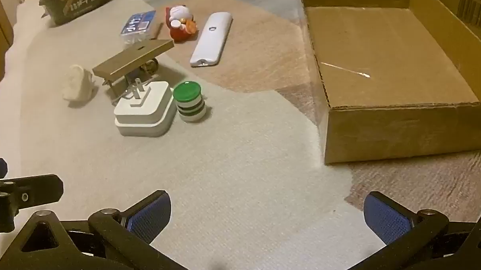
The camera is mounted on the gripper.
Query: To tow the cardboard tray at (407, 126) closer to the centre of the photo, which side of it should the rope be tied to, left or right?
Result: left
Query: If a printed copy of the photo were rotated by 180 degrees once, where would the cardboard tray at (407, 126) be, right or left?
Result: left
